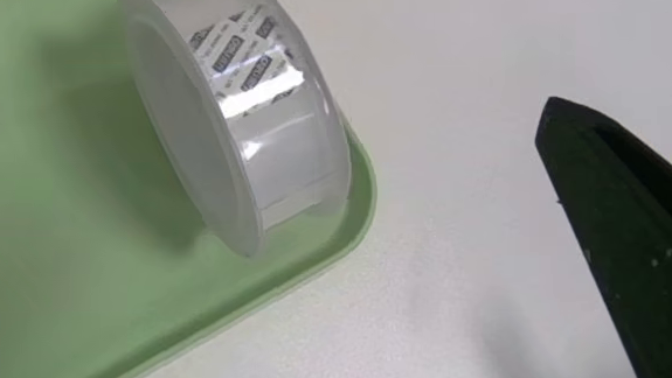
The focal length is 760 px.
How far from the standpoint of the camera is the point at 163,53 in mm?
252

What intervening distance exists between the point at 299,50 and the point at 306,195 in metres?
0.05

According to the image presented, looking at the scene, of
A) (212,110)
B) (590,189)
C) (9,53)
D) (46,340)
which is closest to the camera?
(590,189)

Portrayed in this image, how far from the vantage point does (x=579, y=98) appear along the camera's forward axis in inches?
15.26

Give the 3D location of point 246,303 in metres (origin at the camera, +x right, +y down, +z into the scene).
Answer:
(-0.038, 0.047, 0.310)

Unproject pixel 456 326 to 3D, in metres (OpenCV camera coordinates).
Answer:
(0.049, 0.058, 0.339)

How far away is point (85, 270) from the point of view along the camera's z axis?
29.2 centimetres

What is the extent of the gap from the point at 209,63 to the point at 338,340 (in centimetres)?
14.5

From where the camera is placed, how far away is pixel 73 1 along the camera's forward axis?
0.32 metres

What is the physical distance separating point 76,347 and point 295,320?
0.09 m

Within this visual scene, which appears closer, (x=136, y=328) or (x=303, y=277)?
(x=136, y=328)

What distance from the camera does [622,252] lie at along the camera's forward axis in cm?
10.7

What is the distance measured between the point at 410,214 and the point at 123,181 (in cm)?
12.7

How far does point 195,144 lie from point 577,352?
197 millimetres

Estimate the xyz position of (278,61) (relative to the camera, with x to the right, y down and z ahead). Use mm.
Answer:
(-18, -39, 231)

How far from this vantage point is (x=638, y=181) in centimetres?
10.6

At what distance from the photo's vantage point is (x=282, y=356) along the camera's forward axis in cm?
31.2

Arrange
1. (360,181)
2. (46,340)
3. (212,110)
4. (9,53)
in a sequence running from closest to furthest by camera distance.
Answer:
(212,110), (46,340), (9,53), (360,181)

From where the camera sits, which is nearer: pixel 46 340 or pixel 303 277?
pixel 46 340

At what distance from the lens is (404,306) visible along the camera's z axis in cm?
33.4

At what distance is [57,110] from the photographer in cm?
30.3

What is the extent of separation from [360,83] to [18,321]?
0.18 metres
